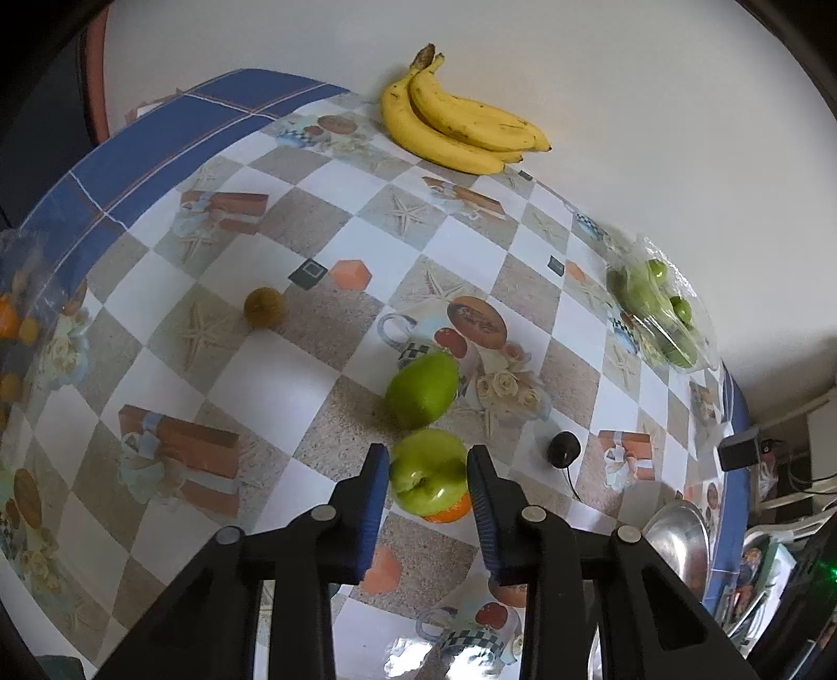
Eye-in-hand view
Is the round green fruit at (422, 391) narrow enough for a parallel gripper with a 2 cm stroke?
[1] Yes
[2] No
2
Along the camera's depth axis, is the green apple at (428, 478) farther or closer than the round green fruit at (422, 391)?
[1] closer
[2] farther
1
